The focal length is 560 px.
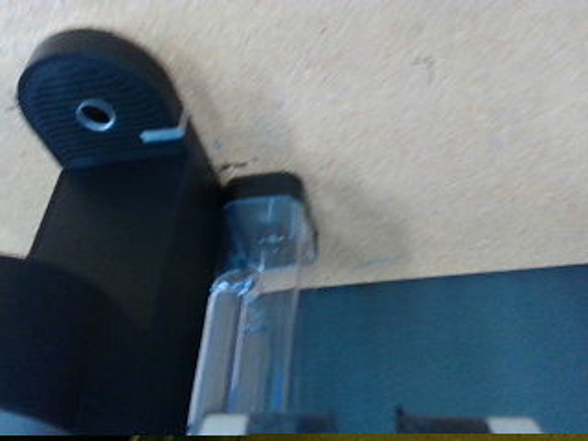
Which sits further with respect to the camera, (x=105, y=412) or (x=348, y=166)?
(x=348, y=166)

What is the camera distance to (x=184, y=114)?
1.533 ft

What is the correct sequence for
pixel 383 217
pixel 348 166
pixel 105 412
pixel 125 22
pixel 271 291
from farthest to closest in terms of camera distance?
pixel 383 217 > pixel 348 166 > pixel 271 291 > pixel 125 22 > pixel 105 412

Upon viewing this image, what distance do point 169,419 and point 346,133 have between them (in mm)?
269

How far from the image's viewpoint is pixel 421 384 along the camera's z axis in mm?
608

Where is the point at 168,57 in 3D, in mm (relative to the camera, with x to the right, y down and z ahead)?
(-104, -124, 434)

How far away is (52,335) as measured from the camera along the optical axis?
0.291 m

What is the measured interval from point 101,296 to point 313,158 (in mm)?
250

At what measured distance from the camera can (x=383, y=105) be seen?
1.521 ft

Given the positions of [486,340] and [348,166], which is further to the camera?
[486,340]

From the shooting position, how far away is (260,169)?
53.0cm

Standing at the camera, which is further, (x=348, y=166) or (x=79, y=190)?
(x=348, y=166)

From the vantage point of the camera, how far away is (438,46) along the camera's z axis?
41.8 cm

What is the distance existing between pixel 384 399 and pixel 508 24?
1.297 feet

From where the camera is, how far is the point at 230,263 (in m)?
0.509

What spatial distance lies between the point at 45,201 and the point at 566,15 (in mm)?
500

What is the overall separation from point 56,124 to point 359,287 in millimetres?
386

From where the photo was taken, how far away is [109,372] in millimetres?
322

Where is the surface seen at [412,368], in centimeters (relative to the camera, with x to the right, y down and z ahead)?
(12.0, 16.4, 62.0)

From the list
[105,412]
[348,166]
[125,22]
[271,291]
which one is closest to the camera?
[105,412]

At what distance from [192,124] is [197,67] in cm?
5.8

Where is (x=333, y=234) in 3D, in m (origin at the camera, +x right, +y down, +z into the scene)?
(0.032, 0.016, 0.606)

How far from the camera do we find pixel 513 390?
585 mm
